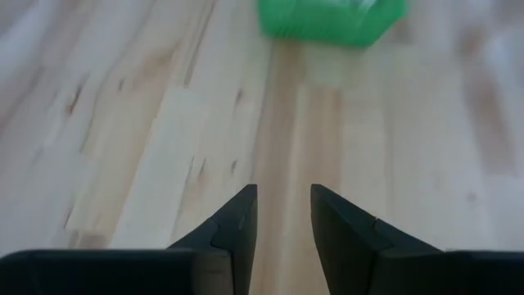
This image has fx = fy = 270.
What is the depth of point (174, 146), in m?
0.237
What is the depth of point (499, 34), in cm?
32.8
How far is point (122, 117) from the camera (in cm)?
24.6
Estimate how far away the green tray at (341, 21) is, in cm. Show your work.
Physical span ~ 13.2 cm
Edge pixels: (261, 22), (393, 22)
Apparent span = 393 - 261 = 132 px
Distance = focal length * physical span / apparent span = 270 * 13.2 / 132 = 27.0 cm
